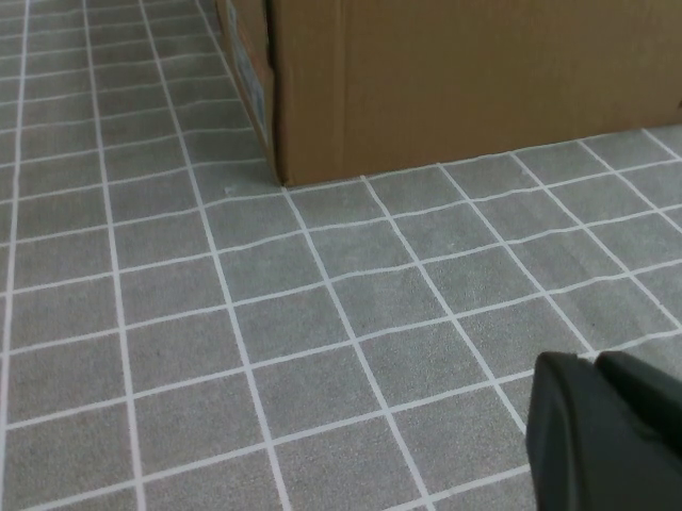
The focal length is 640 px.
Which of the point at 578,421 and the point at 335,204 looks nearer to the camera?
the point at 578,421

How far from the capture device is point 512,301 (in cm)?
31.0

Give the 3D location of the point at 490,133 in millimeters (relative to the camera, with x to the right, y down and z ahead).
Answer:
(94, -83, 397)

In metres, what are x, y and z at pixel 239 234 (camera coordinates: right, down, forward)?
(-0.052, -0.019, 0.345)

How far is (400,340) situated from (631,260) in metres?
0.13

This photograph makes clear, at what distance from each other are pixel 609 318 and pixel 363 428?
13.0 cm

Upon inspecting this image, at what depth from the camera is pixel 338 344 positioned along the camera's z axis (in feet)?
0.95

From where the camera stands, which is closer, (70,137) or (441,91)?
(441,91)

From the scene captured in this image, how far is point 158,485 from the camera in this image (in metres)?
0.24

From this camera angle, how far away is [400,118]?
36.8cm

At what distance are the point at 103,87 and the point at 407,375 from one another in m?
0.32

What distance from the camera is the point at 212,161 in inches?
15.61

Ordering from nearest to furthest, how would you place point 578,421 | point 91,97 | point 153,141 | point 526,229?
point 578,421, point 526,229, point 153,141, point 91,97

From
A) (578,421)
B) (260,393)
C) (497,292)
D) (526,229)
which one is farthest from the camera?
(526,229)

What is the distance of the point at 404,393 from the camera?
0.886 feet

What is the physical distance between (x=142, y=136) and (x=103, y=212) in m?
0.08

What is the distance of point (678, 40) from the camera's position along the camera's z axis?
391 mm

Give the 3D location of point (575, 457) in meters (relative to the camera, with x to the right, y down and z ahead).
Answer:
(0.028, 0.022, 0.077)

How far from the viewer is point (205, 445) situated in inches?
9.88

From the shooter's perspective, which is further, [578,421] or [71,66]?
[71,66]

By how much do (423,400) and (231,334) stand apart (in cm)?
9.1

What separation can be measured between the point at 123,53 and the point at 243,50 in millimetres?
165

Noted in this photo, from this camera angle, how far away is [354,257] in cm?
33.3
